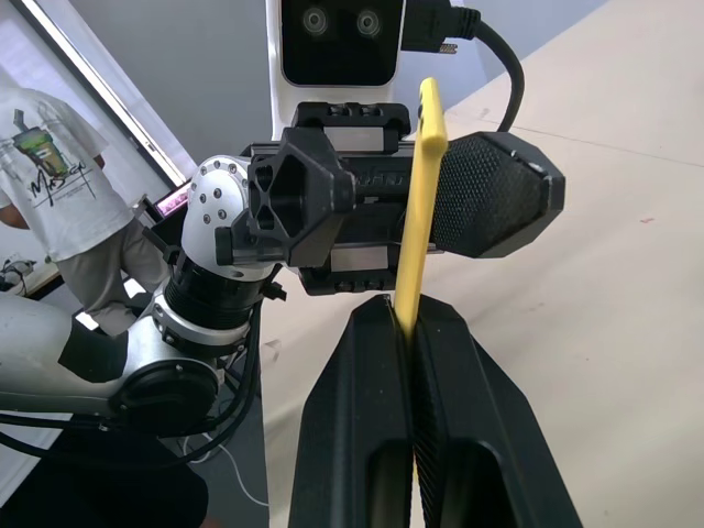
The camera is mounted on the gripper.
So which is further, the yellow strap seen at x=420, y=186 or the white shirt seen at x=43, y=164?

white shirt

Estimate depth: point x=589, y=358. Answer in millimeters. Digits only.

247

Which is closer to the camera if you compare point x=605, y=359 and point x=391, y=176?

point x=391, y=176

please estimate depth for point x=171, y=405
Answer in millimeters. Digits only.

287

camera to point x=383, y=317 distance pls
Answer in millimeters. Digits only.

80

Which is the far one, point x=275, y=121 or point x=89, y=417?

point x=89, y=417

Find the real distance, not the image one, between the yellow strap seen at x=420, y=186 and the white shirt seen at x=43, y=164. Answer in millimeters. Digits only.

1555

